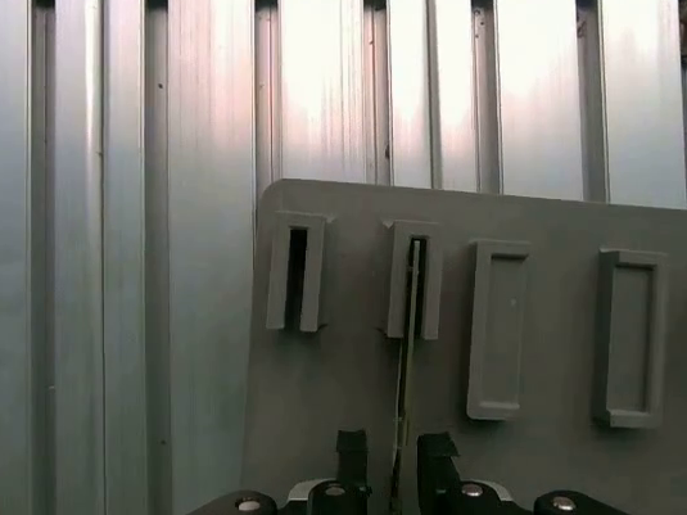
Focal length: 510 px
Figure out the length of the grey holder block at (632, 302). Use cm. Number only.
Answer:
5.7
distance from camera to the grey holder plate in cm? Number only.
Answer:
17.5
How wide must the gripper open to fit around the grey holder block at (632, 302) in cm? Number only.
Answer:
2.1
